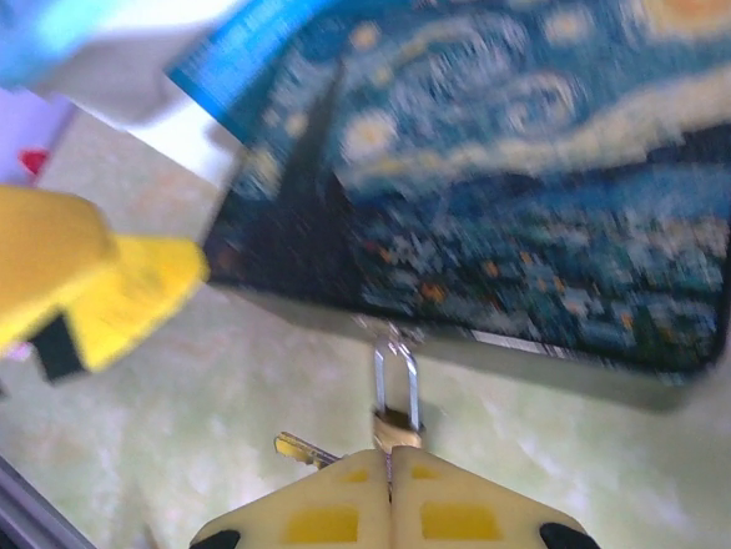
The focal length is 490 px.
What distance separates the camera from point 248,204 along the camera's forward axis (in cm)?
26.8

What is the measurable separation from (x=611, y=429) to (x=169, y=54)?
326 mm

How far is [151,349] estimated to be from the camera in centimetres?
38.8

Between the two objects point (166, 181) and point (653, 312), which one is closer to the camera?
point (653, 312)

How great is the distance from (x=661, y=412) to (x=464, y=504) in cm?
18.8

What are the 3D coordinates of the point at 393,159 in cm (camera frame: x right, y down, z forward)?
(1.3, -5.5, 23.1)

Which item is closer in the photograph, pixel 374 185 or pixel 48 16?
pixel 374 185

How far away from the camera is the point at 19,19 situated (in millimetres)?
259

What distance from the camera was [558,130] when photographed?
19.5 centimetres

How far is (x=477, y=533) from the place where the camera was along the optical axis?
7.2cm

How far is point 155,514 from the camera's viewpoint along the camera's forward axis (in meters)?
0.322

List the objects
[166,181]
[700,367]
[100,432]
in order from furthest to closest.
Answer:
[166,181] → [100,432] → [700,367]

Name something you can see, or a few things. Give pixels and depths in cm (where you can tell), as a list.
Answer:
- key (304, 451)
- Starry Night box (539, 170): 19.3 cm
- small brass padlock (398, 422): 24.3 cm

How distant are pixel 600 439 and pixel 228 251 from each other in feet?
0.676

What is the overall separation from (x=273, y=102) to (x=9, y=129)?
1.784 ft

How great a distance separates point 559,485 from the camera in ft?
0.723

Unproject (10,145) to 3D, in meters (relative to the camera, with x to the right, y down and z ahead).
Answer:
(-0.464, -0.169, 0.647)

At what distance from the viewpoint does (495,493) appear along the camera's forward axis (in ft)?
0.233
